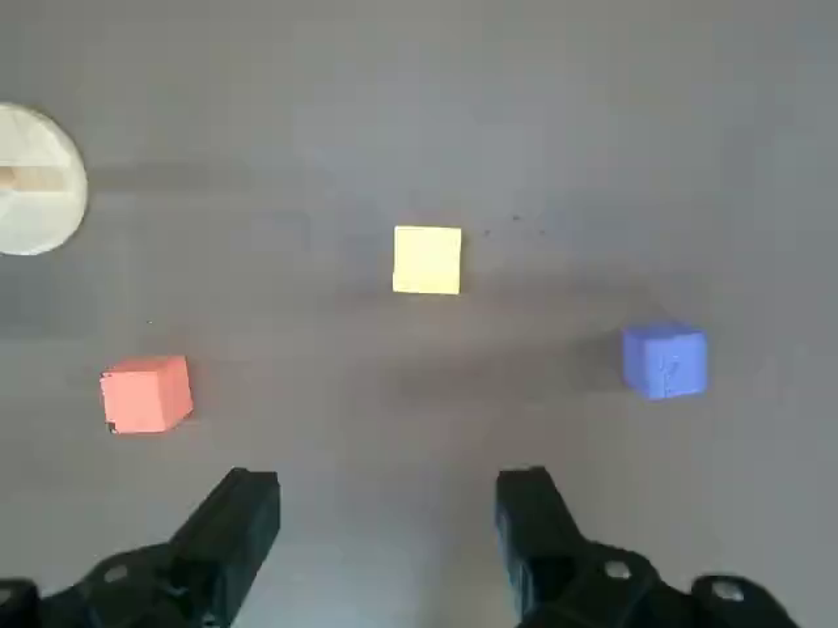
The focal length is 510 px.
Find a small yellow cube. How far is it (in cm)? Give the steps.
Position in the image: (426, 268)
Edge pixels: (426, 292), (428, 226)
Size in the image = sqrt((428 - 426)**2 + (292 - 226)**2) = 66 px
True size ~ 6.0 cm
Distance from the camera = focal length * true size / size in the image = 510 * 6.0 / 66 = 46.4 cm
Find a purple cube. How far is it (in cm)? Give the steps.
Position in the image: (664, 353)
Edge pixels: (624, 362), (706, 359)
Size in the image = sqrt((706 - 624)**2 + (362 - 359)**2) = 82 px
True size ~ 7.7 cm
Distance from the camera = focal length * true size / size in the image = 510 * 7.7 / 82 = 47.9 cm
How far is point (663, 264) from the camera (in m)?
0.520
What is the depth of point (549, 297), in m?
0.529
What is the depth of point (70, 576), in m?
0.607
